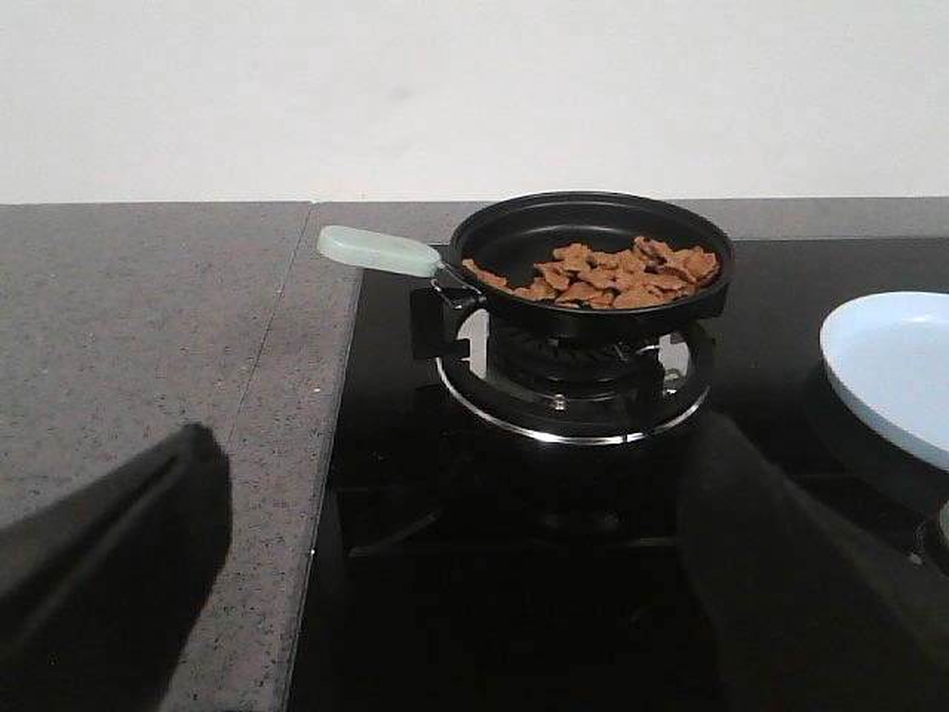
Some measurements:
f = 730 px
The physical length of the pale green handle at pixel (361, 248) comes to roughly 6 cm.
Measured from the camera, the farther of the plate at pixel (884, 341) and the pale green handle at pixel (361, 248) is the plate.
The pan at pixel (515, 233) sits 49 cm from the camera.
